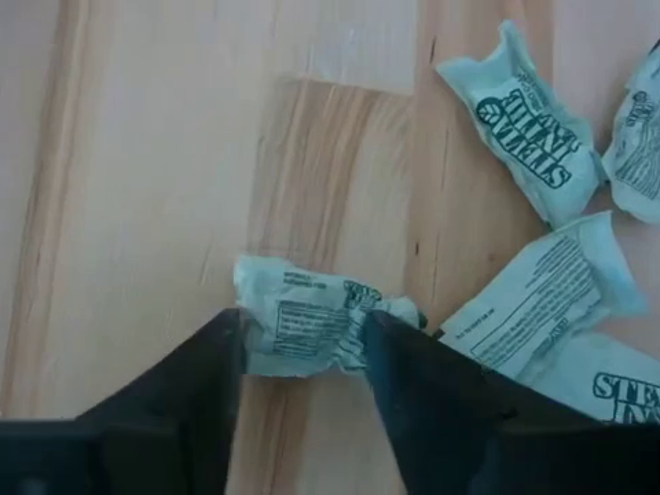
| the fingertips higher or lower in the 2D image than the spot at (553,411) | Higher |
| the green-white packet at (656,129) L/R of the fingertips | Right |
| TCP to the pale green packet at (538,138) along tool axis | 1.2 inches |
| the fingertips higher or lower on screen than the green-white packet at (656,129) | Lower |
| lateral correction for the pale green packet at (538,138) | Right |
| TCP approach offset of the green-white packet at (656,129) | 1.6 inches |
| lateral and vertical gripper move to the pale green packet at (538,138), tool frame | 2.6 inches to the right / 1.7 inches up |
